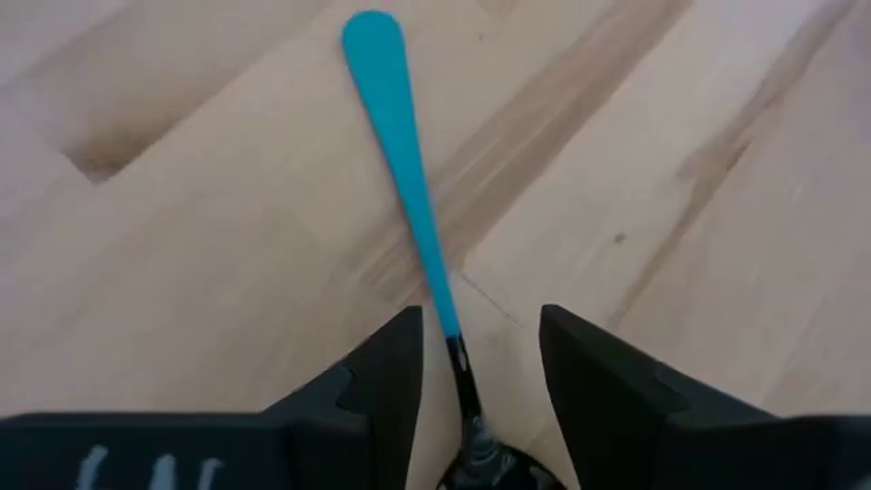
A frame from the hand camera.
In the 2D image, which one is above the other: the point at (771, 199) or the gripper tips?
The point at (771, 199)
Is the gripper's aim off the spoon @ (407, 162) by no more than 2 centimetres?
No
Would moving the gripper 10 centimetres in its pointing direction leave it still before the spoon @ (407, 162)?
No
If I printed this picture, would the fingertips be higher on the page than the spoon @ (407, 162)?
No
